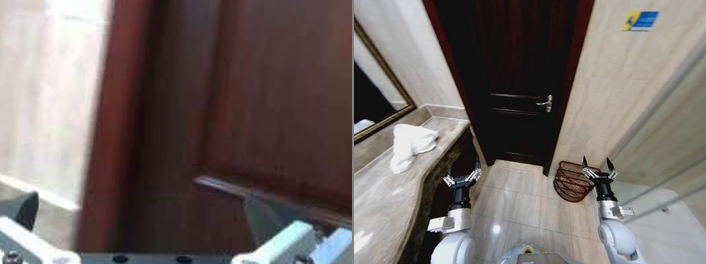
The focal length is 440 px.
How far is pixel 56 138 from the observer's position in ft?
2.84

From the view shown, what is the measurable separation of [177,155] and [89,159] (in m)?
0.18

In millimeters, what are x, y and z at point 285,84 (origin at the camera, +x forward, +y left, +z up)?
(863, -210, 70)

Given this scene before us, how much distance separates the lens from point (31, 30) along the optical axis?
901mm

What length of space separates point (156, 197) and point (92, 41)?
0.887ft

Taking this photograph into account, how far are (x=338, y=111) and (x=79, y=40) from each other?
0.50 metres

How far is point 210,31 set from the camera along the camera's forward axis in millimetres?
907

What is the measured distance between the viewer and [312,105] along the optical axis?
33.39 inches

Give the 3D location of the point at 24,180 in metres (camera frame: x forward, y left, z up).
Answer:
(0.871, 0.304, -0.074)

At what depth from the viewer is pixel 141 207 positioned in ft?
2.97

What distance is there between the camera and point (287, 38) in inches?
34.13

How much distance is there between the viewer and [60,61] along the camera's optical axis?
2.880 feet

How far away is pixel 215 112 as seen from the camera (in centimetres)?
89.3

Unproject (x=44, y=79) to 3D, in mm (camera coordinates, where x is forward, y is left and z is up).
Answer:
(883, 270, 81)

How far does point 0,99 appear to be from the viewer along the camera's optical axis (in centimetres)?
90.4

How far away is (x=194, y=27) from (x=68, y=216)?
1.260ft

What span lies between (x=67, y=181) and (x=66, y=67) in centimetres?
17.4

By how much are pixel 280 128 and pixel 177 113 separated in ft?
0.66
